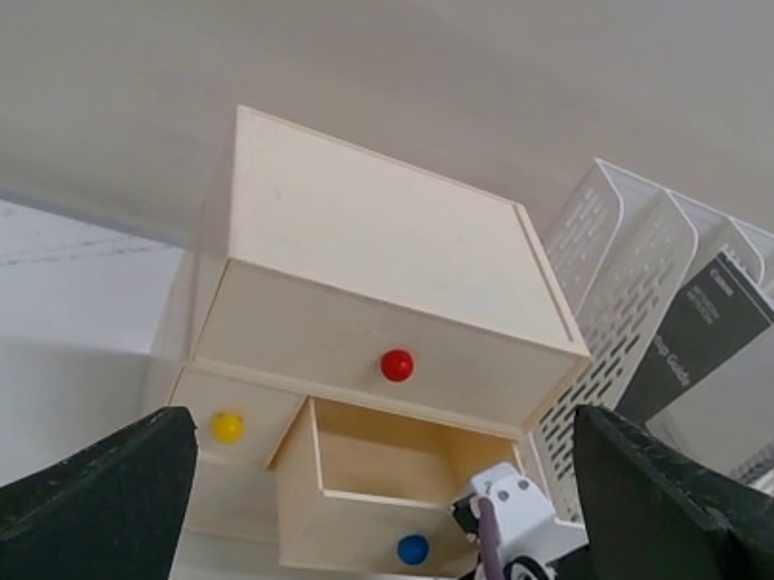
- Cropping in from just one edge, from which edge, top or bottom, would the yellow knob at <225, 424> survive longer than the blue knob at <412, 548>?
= bottom
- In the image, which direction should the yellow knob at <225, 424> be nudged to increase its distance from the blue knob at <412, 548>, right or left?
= left
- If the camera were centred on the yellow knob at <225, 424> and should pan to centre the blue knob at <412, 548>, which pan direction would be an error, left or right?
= left
